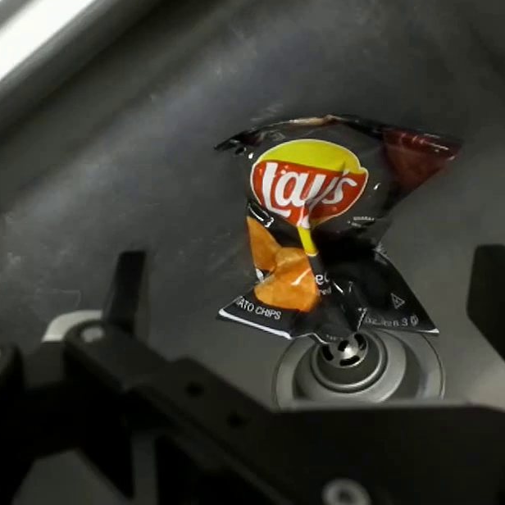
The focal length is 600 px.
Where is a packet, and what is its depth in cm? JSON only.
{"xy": [334, 166], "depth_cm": 29.1}
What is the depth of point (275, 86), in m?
0.34
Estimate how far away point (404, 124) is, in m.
0.35
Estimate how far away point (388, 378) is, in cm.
42.7
